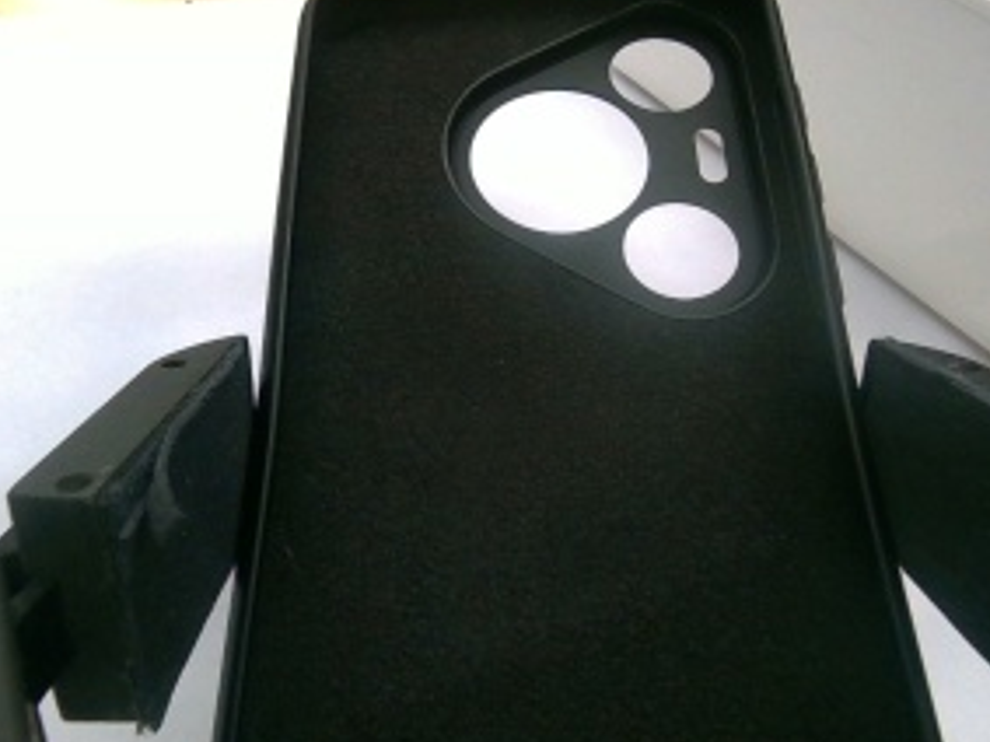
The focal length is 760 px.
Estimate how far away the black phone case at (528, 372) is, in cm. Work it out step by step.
Real size ≈ 7.0 cm
Endpoints: (266, 371), (850, 374)
Apparent size = sqrt((850 - 266)^2 + (374 - 371)^2) = 584 px
Distance from the camera = focal length * real size / apparent size = 760 * 7.0 / 584 = 9.1 cm
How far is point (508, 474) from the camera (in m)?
0.090
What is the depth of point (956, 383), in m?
0.074
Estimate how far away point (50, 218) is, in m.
0.226
